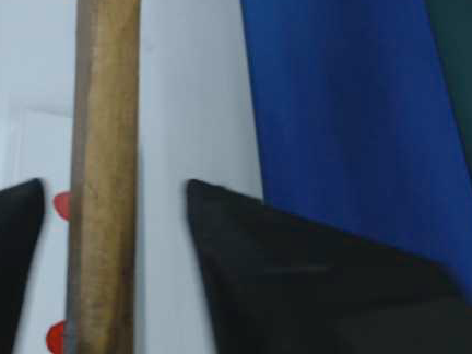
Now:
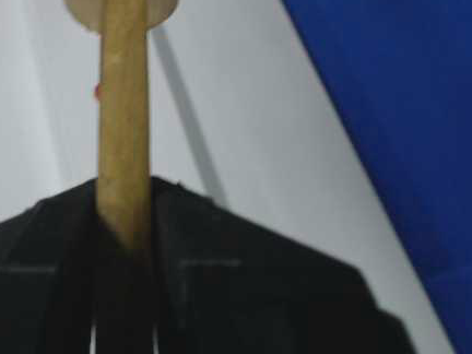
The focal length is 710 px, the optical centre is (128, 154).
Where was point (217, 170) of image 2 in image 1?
out of view
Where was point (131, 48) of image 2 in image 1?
moved
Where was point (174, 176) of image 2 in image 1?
out of view
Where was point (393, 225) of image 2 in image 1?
out of view
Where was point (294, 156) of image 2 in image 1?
out of view
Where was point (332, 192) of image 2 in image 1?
out of view
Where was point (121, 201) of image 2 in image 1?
moved
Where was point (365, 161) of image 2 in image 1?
out of view
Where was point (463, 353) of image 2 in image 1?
out of view
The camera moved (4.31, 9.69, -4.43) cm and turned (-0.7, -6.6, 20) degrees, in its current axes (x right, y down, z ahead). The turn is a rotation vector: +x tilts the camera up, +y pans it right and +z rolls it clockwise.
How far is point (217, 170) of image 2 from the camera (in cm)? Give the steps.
In image 1: out of view, so can't triangulate
Estimated depth ≈ 34.9 cm
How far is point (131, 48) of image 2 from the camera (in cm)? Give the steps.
In image 1: it moved, so can't triangulate
Estimated depth ≈ 13.6 cm
